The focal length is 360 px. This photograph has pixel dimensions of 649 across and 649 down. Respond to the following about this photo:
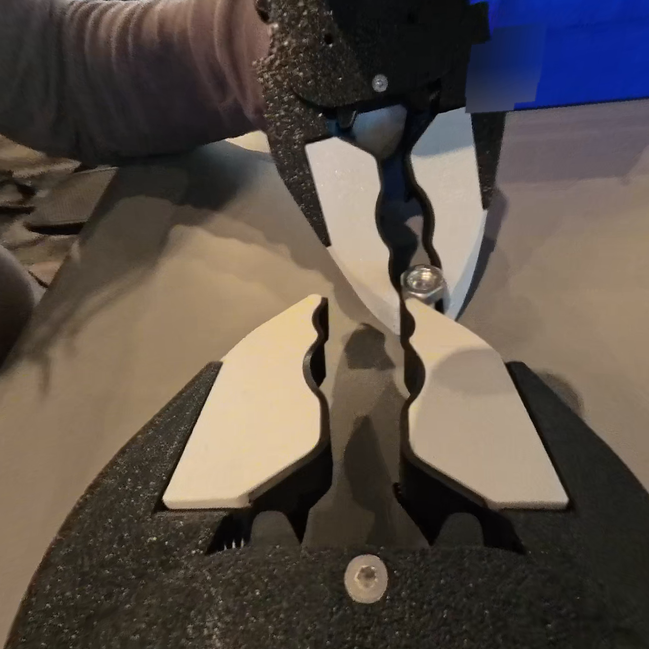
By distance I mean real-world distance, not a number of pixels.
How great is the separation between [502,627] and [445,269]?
133 millimetres

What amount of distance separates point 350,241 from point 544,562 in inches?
5.11

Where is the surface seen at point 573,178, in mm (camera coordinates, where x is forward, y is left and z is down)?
(210, -156, -91)

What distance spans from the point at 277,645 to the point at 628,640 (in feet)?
0.14

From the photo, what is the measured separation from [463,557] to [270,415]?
1.80 inches

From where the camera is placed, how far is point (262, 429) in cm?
7.7

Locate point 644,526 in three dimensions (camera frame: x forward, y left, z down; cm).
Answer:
(5.2, -5.1, 3.2)

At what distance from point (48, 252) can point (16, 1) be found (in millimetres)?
1712

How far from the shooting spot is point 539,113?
252 millimetres

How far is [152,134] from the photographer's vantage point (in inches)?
11.24

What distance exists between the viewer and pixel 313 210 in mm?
154

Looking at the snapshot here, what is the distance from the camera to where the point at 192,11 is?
22.4 centimetres

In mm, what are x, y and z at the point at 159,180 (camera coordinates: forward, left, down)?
(312, 129, -115)

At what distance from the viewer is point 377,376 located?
0.17m

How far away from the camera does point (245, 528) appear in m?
0.07

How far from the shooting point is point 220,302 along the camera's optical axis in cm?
22.3

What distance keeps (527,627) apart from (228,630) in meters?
0.04

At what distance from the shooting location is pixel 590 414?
0.14 meters
